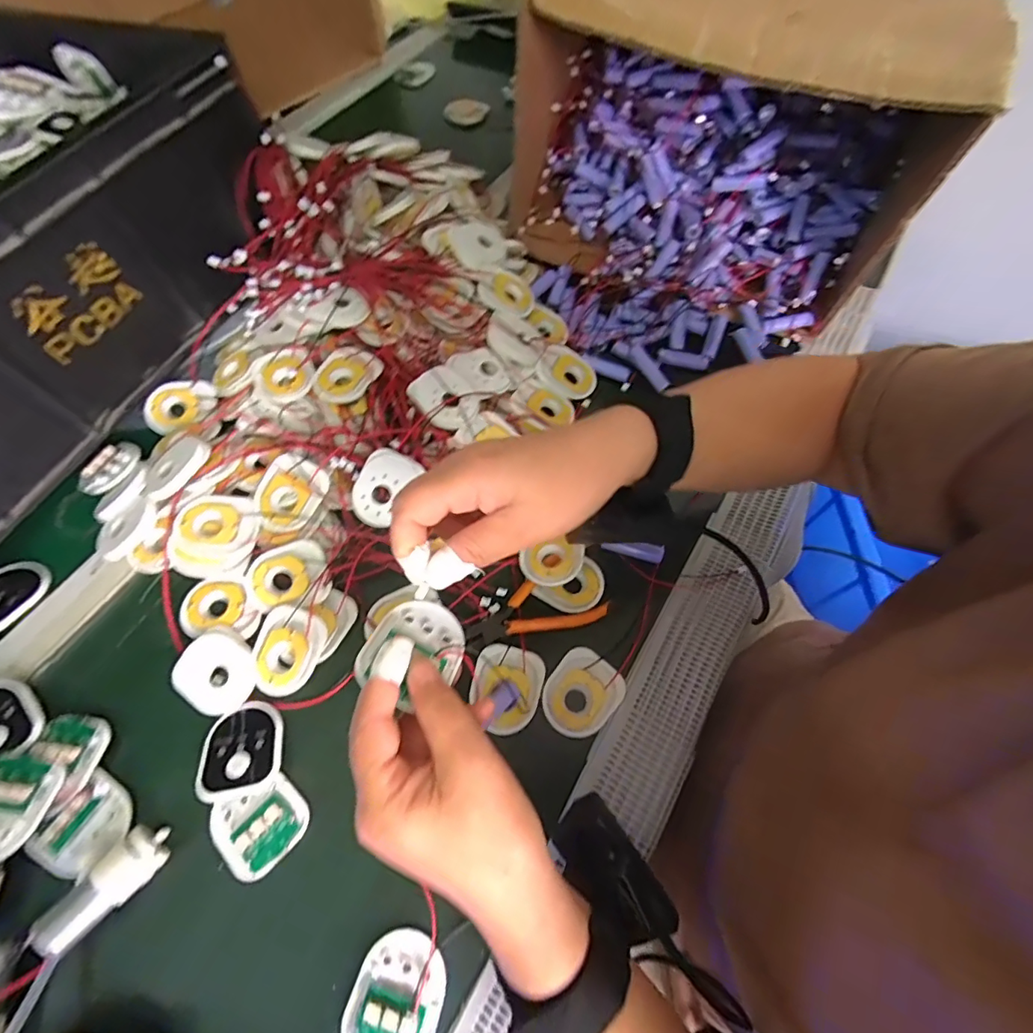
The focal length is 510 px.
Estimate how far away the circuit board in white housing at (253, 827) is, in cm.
32.3
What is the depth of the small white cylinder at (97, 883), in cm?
29.3
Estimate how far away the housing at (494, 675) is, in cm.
35.7
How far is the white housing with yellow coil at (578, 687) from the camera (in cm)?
35.9
